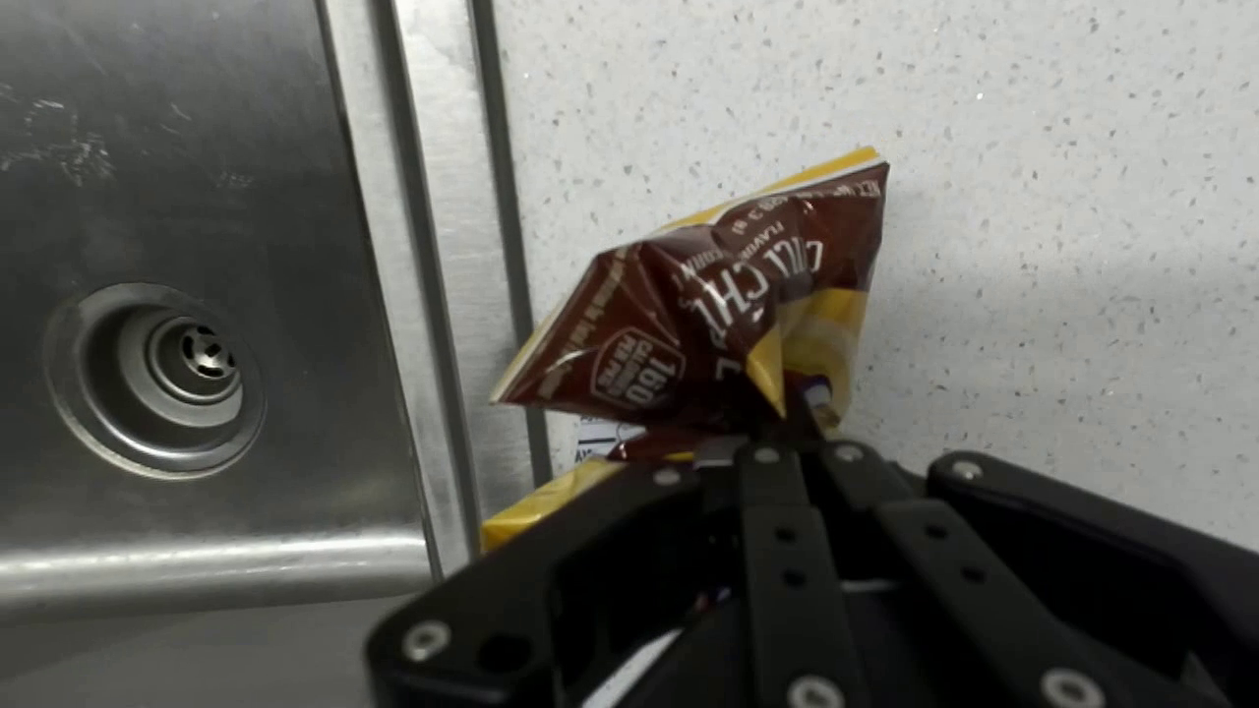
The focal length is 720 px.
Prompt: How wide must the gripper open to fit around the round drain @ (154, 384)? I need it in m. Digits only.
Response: 0.114

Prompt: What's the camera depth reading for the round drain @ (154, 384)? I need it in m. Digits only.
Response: 0.424

